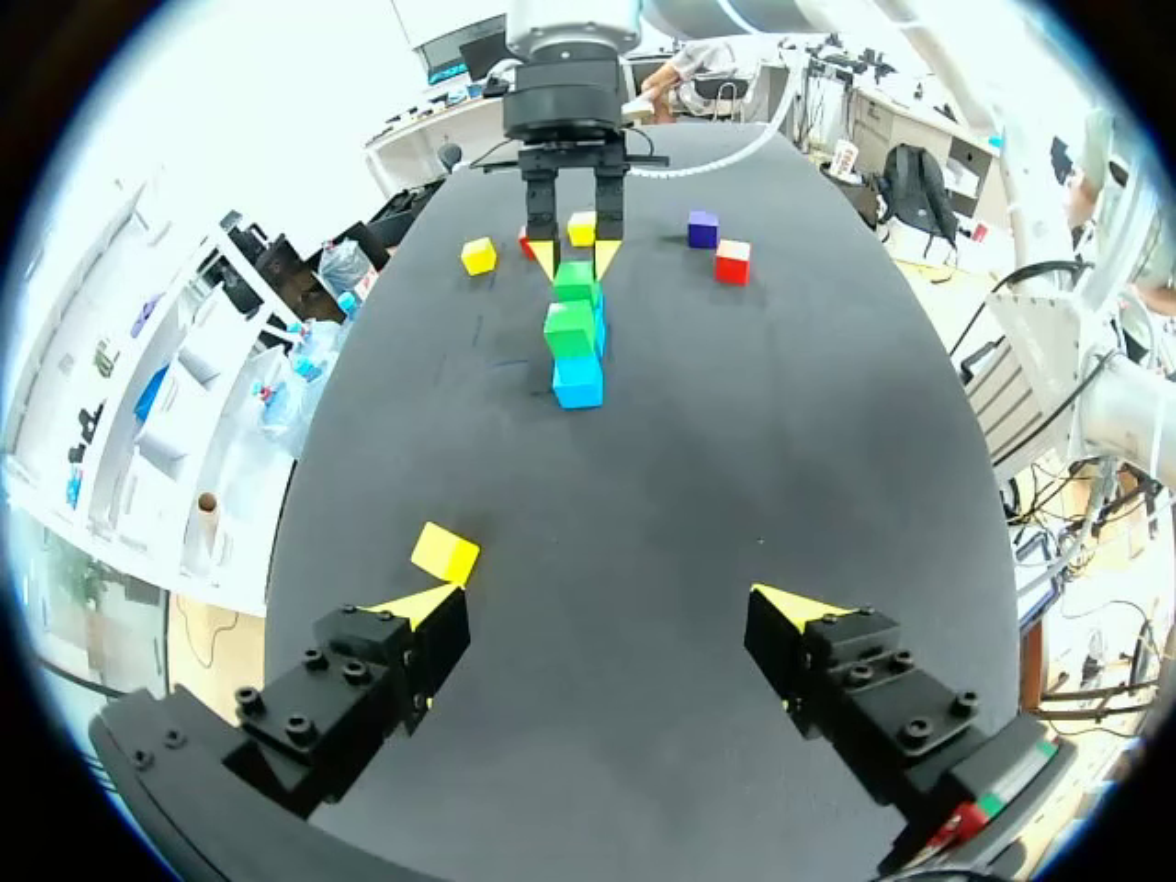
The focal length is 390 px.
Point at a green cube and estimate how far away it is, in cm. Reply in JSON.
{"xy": [570, 329], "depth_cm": 25.0}
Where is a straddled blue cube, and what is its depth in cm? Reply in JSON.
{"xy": [577, 377], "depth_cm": 26.8}
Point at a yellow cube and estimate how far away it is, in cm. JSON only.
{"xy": [447, 555], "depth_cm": 22.4}
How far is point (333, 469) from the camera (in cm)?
31.5
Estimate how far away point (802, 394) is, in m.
0.265
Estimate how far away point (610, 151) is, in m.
0.213
